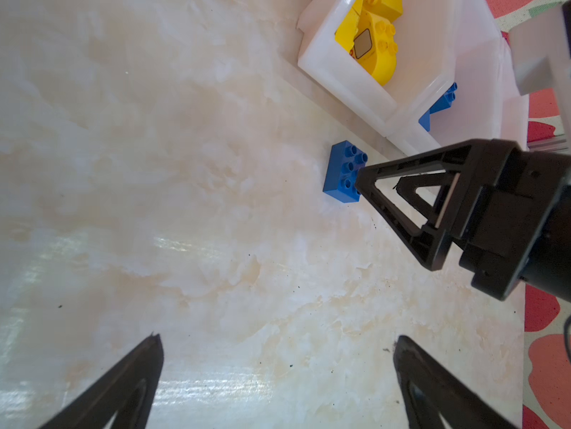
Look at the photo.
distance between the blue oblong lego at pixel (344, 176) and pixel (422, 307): 22.7 cm
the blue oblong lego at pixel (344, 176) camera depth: 22.7 cm
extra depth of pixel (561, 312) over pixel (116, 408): 52.1 cm
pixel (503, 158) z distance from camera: 11.7 cm
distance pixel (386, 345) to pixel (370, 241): 11.7 cm
